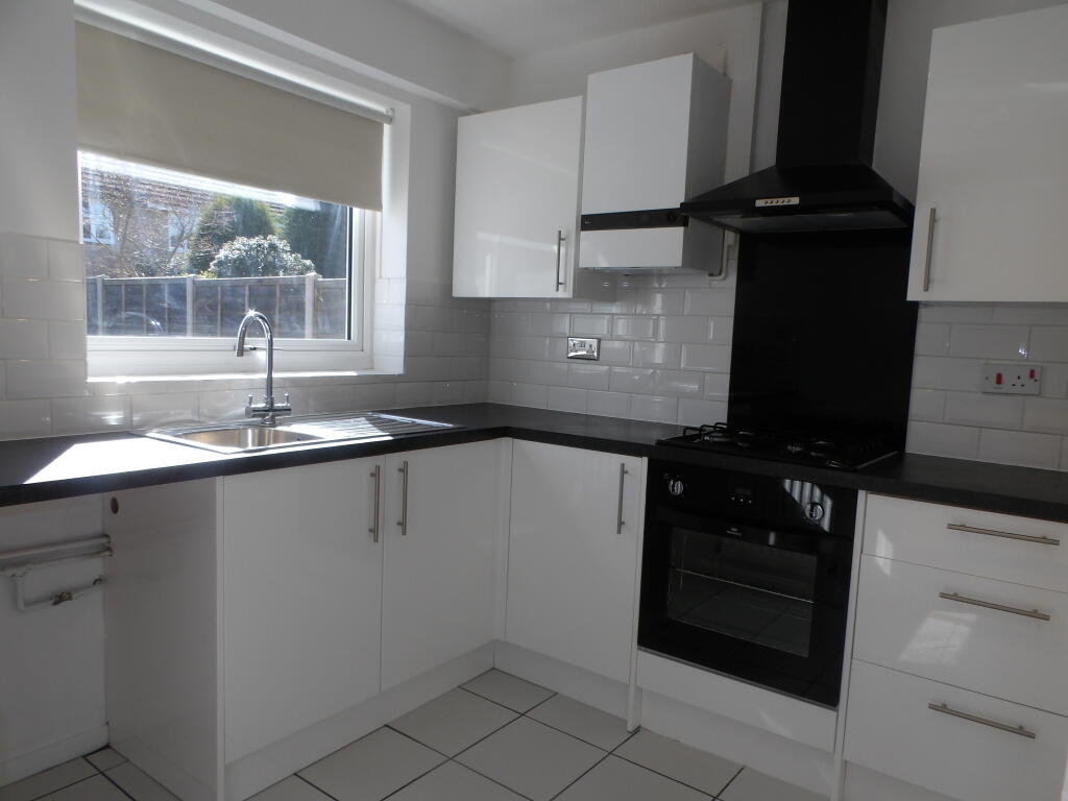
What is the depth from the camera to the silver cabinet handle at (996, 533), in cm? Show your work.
Opposite edges: (947, 525), (1060, 542)
Real size across the line of sight ≈ 26.4 cm
Apparent size = sqrt((1060 - 947)^2 + (542 - 525)^2) = 114 px
Focal length ≈ 740 px
Depth = focal length * real size / apparent size = 740 * 26.4 / 114 = 171.4 cm
